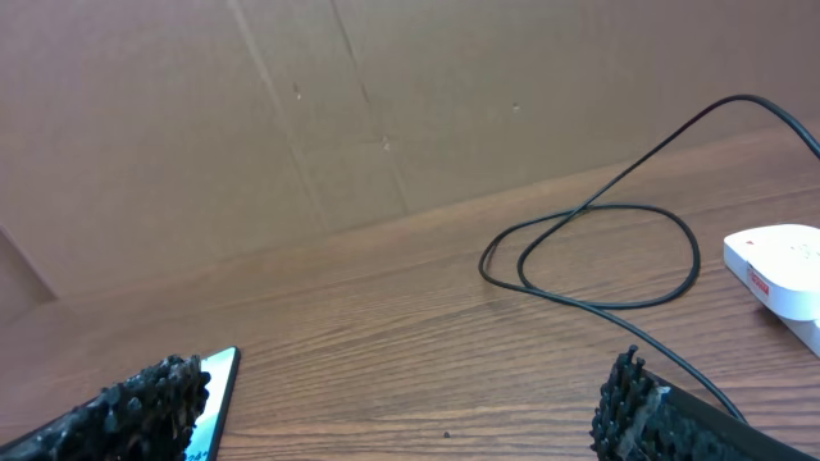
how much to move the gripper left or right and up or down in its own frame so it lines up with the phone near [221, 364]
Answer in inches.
Left: 8.0 inches; down: 9.8 inches.
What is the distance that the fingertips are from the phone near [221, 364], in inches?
16.7 inches.
